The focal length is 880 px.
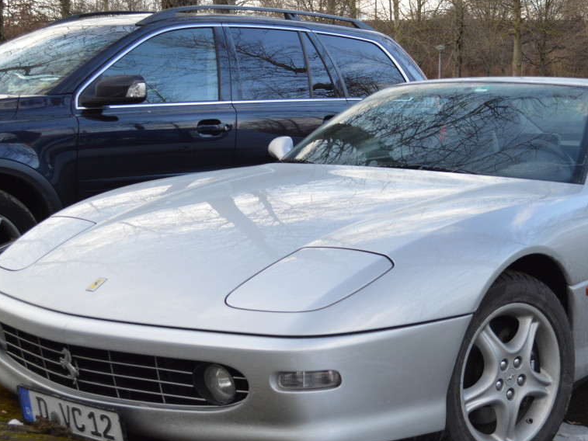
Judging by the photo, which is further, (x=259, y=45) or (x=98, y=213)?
(x=259, y=45)

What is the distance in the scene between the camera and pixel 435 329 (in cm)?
264

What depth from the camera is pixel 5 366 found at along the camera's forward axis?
3.12m

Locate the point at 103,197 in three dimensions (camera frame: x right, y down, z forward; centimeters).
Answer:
(-81, -10, 384)

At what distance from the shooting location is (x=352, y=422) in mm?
2538

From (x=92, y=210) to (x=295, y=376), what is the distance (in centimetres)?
147

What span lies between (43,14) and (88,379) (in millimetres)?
21553

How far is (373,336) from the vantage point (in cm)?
253

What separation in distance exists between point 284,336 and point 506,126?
186 cm

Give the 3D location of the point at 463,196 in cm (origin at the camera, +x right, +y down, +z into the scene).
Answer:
(64, -9, 328)

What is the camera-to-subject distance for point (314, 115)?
607 cm

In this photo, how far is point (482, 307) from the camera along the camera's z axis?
281 cm

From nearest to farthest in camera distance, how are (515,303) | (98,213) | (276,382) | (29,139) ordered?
(276,382) < (515,303) < (98,213) < (29,139)

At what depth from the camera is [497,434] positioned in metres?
2.94

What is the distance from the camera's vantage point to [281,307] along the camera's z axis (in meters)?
2.56

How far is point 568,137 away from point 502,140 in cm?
28

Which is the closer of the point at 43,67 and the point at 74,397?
the point at 74,397

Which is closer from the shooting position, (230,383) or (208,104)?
(230,383)

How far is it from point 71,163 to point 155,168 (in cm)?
49

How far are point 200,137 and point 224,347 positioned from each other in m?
3.17

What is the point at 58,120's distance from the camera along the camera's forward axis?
16.8 feet

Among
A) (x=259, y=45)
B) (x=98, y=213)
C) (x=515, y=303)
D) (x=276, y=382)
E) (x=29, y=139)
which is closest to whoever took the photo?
(x=276, y=382)

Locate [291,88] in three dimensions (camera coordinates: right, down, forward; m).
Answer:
(-0.01, -0.91, 6.07)
